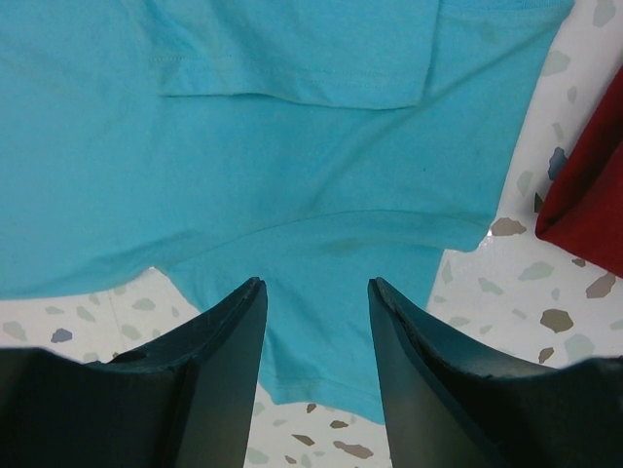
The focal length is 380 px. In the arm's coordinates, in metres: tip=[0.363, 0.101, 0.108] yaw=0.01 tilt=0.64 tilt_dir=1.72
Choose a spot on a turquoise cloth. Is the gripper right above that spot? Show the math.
Turquoise cloth: pixel (310, 146)
Going straight down, the gripper lands at: (332, 232)
Error right in the image ≈ -0.014 m
Error up in the image ≈ 0.052 m
Image right, in the arm's axes = (cos(yaw), sin(yaw)) = (cos(0.01), sin(0.01)) = (1.000, 0.010)
Image up, in the arm's axes = (-sin(yaw), cos(yaw)) = (-0.010, 1.000)
Move = error right · image right + error up · image up = -0.014 · (1.000, 0.010) + 0.052 · (-0.010, 1.000) = (-0.015, 0.052) m
Target = tip + move = (0.363, 0.101) + (-0.015, 0.052) = (0.348, 0.153) m
Distance to move = √((-0.015)² + 0.052²) = 0.054 m
Lined up (within 0.02 m)? 0.054 ≥ 0.02, so no
